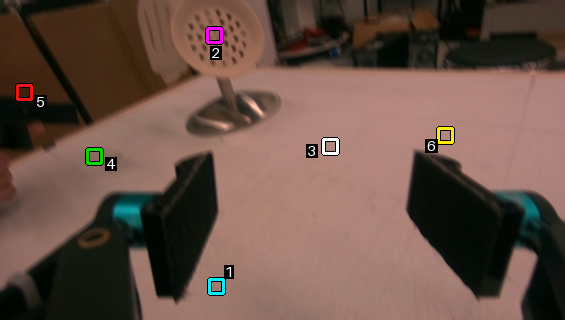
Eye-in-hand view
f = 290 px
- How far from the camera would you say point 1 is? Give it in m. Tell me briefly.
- 0.19 m from the camera.
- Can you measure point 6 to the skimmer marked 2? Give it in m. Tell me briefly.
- Approximately 0.27 m.
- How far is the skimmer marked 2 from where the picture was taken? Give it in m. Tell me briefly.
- Looks like 0.33 m.
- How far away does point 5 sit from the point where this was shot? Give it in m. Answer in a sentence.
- It's about 1.54 m away.
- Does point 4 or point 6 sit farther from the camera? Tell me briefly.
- Point 4, by depth.
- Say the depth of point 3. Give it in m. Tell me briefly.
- Roughly 0.30 m.
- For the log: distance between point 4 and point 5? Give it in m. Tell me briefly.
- Roughly 1.62 m.
